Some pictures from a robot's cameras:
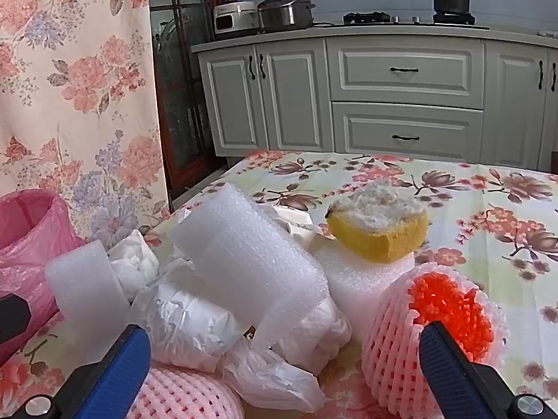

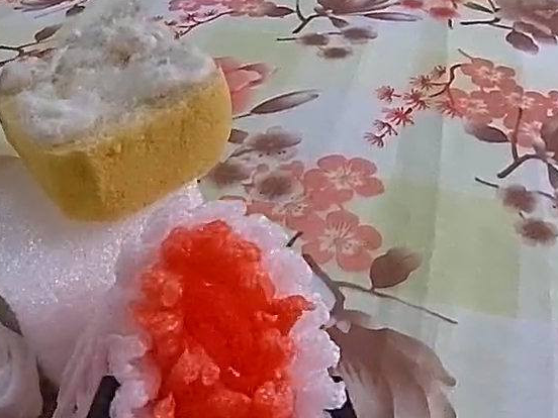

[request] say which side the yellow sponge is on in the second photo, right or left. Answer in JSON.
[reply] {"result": "left"}
